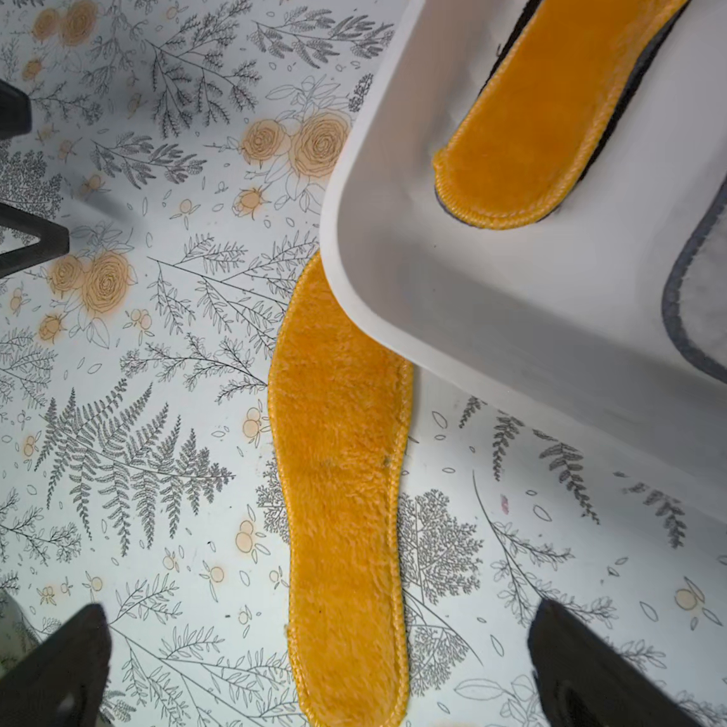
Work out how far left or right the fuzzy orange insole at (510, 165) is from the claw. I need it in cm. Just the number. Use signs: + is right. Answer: 8.3
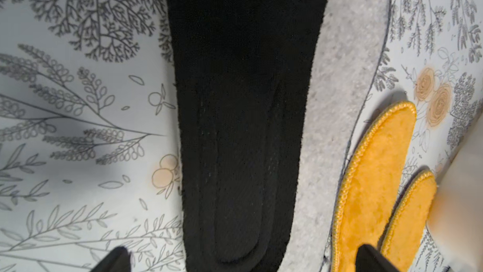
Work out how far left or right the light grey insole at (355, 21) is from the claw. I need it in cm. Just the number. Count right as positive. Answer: 7.1
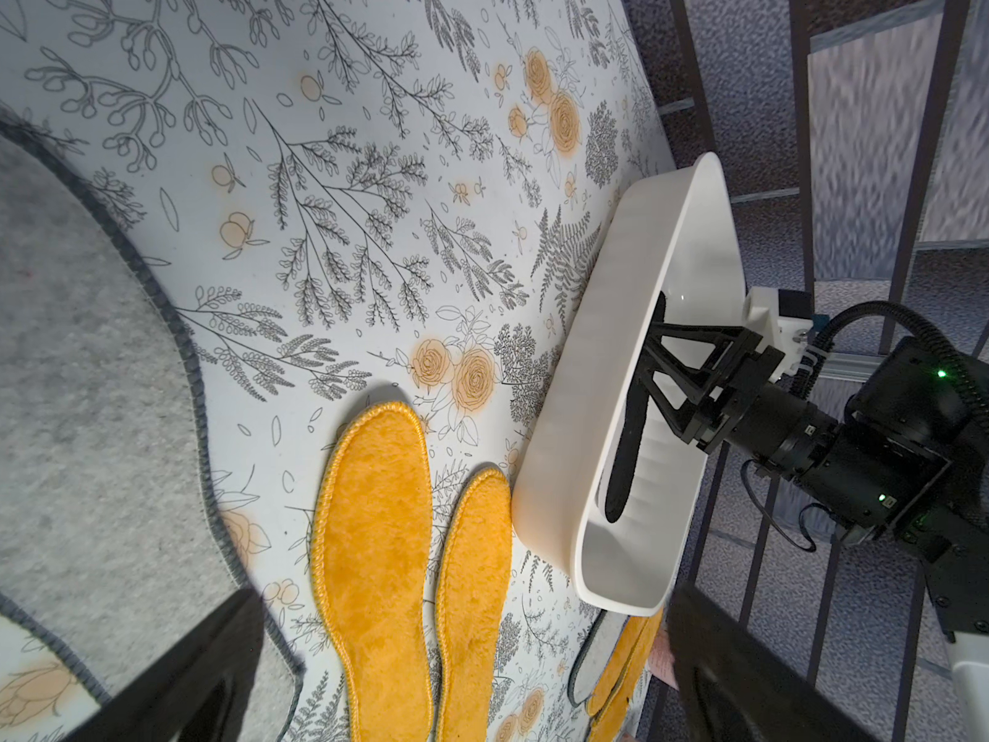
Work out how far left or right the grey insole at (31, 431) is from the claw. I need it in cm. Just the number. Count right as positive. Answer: -13.2
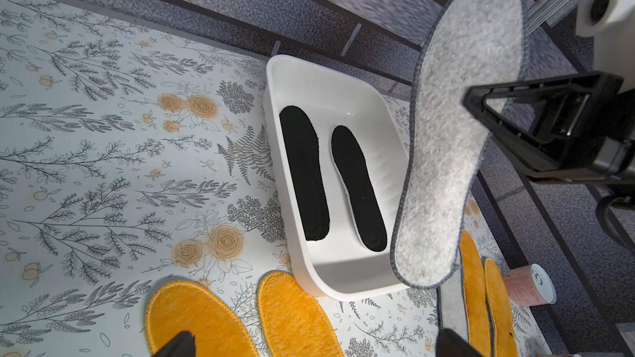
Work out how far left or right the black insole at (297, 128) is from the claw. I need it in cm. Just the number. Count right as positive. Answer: -2.4
